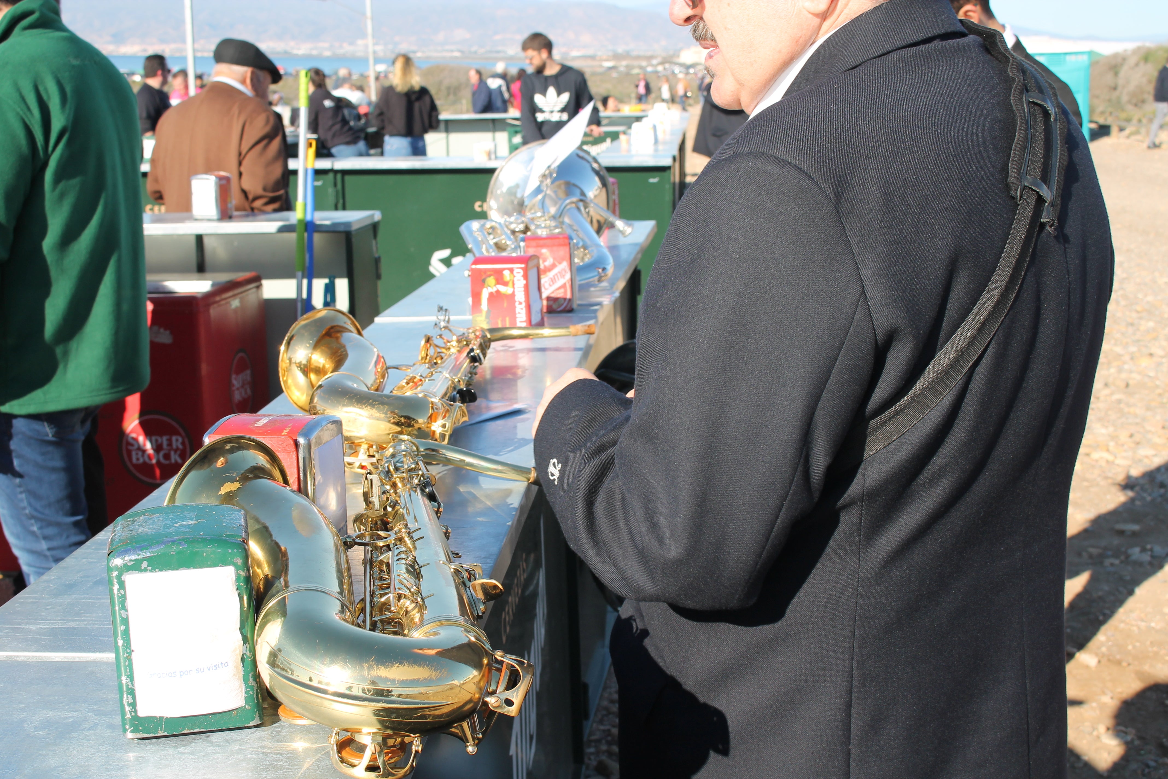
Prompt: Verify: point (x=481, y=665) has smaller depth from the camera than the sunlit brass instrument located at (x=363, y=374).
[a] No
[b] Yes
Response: [b]

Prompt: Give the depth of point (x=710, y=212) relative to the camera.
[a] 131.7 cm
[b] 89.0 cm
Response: [a]

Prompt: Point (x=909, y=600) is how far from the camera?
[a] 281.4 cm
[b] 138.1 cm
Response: [b]

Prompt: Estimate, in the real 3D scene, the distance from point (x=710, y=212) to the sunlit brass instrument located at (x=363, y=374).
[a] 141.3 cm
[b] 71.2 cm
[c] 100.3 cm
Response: [b]

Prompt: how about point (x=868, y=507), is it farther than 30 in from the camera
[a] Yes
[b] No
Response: [a]

